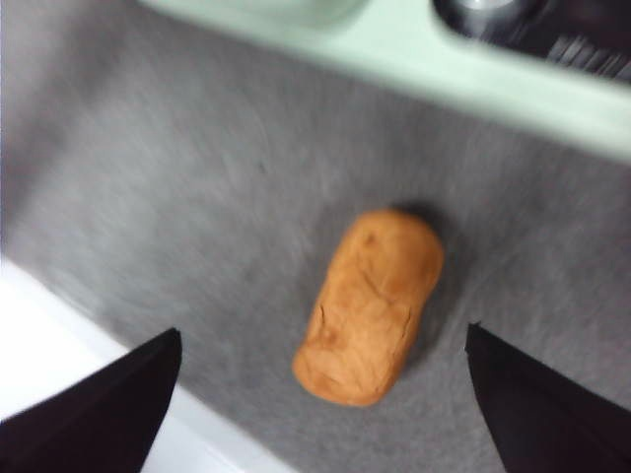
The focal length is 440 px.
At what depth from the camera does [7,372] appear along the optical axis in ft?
1.082

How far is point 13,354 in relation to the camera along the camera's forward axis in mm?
329

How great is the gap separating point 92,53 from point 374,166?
9.22 inches

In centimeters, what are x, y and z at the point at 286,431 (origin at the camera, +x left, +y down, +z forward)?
(2.0, 10.8, 24.6)

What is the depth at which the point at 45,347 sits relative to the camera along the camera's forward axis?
317mm

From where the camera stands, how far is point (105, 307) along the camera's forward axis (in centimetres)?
30.0

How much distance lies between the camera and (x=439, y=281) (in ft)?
0.731

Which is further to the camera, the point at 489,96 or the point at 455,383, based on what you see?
the point at 455,383

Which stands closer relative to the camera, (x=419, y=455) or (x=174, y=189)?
(x=419, y=455)

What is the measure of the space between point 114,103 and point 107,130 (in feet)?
0.063

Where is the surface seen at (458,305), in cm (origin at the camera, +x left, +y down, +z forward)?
(-6.6, 3.5, 21.8)

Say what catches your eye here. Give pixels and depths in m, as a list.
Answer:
- potato [370,306]: 0.185 m

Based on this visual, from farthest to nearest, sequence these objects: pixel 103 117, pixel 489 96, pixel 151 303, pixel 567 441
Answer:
pixel 103 117
pixel 151 303
pixel 489 96
pixel 567 441

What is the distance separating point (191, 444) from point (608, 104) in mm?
273

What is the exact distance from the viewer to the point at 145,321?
287 millimetres

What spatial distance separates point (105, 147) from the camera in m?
0.312

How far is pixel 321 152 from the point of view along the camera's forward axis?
252 millimetres

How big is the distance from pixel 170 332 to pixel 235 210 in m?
0.157
